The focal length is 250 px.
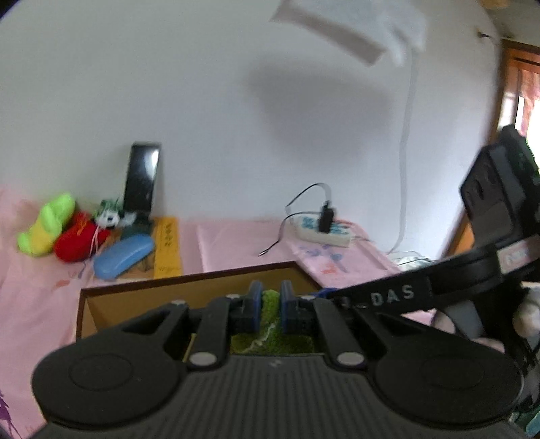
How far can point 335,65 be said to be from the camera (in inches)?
22.22

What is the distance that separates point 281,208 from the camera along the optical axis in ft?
2.353

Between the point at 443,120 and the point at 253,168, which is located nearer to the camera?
the point at 253,168

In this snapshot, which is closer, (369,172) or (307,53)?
(307,53)

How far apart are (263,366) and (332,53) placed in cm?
70.4

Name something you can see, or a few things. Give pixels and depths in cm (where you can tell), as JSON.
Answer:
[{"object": "power strip", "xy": [324, 231], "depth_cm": 66.3}, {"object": "green cloth", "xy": [270, 333]}]

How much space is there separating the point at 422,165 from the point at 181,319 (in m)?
1.017

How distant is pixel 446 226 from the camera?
1157 millimetres

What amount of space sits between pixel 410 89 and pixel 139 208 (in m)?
0.881

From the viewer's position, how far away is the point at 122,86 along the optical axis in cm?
41.2

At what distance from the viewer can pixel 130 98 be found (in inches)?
17.07

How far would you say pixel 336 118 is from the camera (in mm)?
642

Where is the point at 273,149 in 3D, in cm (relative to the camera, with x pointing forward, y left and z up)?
(62.5, 1.5, 19.3)

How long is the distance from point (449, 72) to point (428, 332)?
1.107 metres

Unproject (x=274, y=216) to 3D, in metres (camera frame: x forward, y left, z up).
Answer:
(0.722, 0.014, 0.023)

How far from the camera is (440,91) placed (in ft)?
2.380

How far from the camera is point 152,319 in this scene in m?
0.080

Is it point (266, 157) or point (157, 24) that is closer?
point (157, 24)
